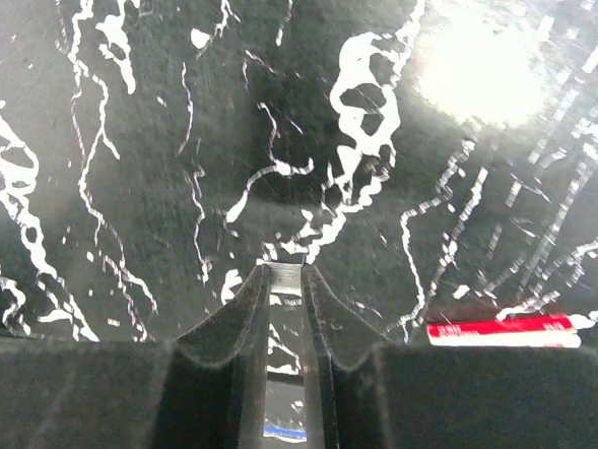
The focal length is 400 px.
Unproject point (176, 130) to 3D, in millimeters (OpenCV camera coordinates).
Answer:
(-50, -38, 161)

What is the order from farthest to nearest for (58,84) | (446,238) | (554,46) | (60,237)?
(60,237) → (446,238) → (58,84) → (554,46)

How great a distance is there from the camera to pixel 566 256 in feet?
0.592

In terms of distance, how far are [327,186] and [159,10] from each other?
90 mm

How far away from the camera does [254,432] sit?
70 mm

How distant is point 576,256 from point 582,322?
0.048 metres

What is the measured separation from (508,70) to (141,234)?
0.171m

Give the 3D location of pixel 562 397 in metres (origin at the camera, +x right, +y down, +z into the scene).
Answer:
(0.021, 0.014, 0.032)

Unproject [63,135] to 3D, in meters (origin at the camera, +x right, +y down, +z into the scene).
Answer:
(-0.101, -0.038, 0.167)

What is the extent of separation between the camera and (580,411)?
0.031m

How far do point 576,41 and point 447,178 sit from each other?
0.197 ft

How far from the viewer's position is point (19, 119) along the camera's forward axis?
0.538 feet

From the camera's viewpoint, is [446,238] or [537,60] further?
[446,238]

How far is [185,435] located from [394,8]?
0.438 feet

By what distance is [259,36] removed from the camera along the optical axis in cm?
13.6

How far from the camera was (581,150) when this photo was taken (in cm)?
15.0

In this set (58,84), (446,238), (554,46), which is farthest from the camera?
(446,238)

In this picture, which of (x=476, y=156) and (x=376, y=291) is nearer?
(x=476, y=156)

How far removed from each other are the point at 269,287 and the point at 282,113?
0.068 meters

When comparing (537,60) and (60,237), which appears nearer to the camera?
(537,60)

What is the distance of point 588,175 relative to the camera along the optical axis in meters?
0.156

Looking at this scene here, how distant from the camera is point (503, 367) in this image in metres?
0.033

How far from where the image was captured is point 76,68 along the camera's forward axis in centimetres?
14.9
